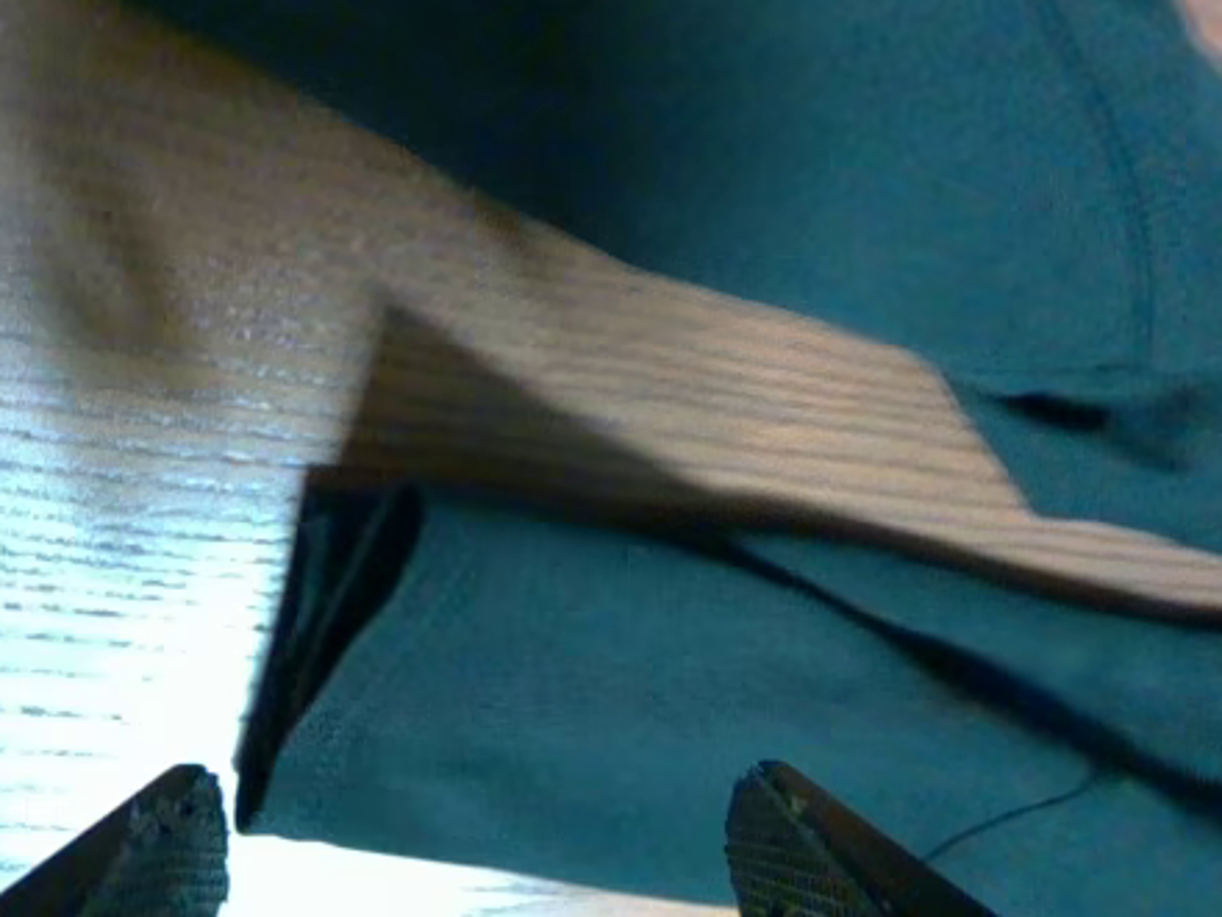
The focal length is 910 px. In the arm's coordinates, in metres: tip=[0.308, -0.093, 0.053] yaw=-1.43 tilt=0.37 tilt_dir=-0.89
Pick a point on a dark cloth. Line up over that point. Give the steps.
Dark cloth: at (965, 170)
Spot straight below the gripper: (360, 592)
Gap right in the image ≈ 0.112 m
Gap up in the image ≈ 0.071 m
Image right, in the arm's axes = (cos(yaw), sin(yaw)) = (cos(-1.43), sin(-1.43)) = (0.140, -0.990)
Image up, in the arm's axes = (-sin(yaw), cos(yaw)) = (0.990, 0.140)
Move = gap right × image right + gap up × image up = 0.112 × (0.140, -0.990) + 0.071 × (0.990, 0.140) = (0.086, -0.101) m
New position = tip + move = (0.308, -0.093) + (0.086, -0.101) = (0.394, -0.194) m
Distance to move = √(0.086² + (-0.101)²) = 0.133 m
Already lined up (within 0.02 m)? 0.133 ≥ 0.02, so no
